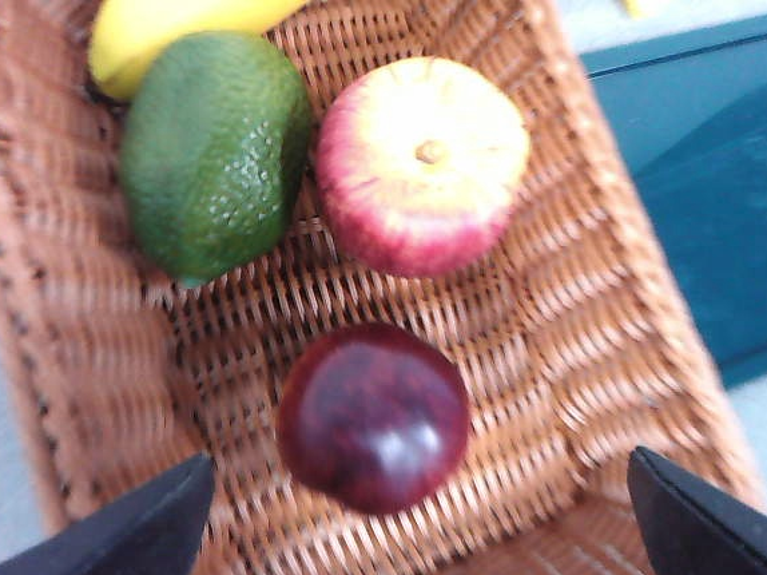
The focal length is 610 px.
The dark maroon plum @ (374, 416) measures 6 cm across.
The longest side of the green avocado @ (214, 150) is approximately 8 cm.
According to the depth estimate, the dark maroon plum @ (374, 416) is 17 cm from the camera.
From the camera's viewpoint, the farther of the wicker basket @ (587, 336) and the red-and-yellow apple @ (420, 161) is the wicker basket.
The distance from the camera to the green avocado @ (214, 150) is 19 cm.
